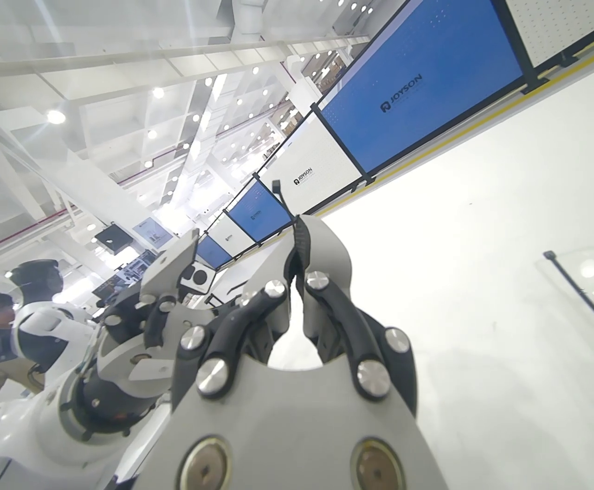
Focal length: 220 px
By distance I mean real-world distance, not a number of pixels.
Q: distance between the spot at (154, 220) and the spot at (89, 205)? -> Roughly 1.255 m in a straight line.
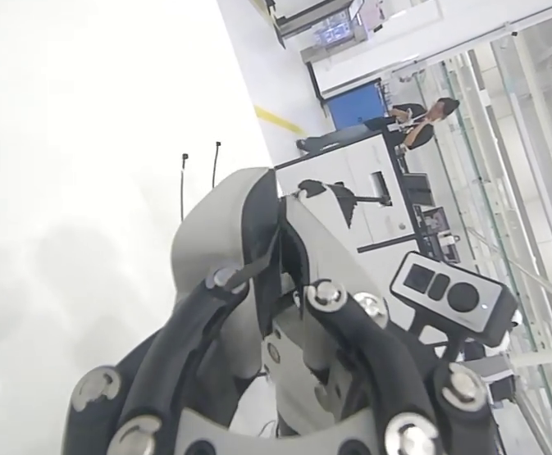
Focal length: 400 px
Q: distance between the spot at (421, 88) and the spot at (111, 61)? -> Roughly 5.198 m in a straight line.
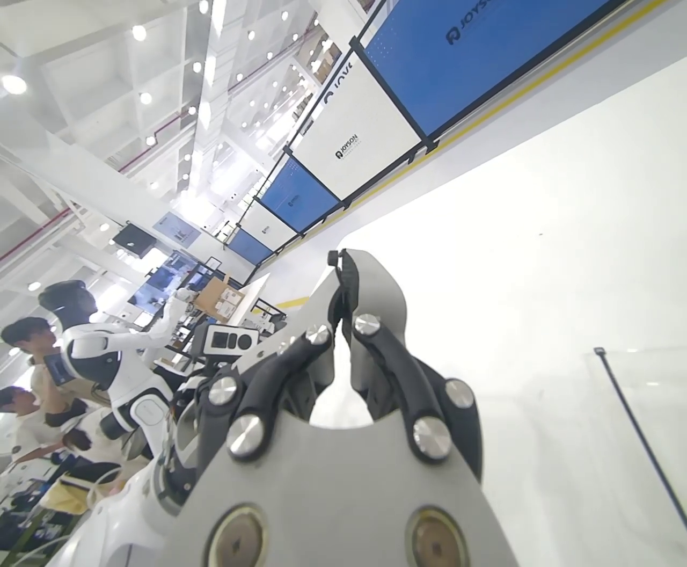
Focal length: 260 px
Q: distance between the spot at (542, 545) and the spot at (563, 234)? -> Roughly 0.263 m in a straight line.
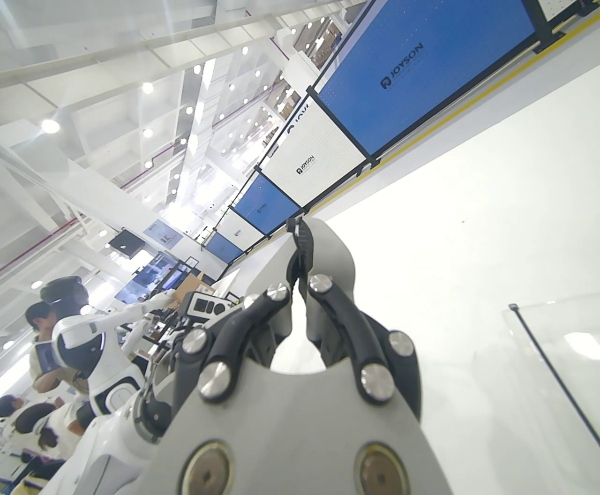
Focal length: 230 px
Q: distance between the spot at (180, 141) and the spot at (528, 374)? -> Roughly 8.523 m in a straight line.
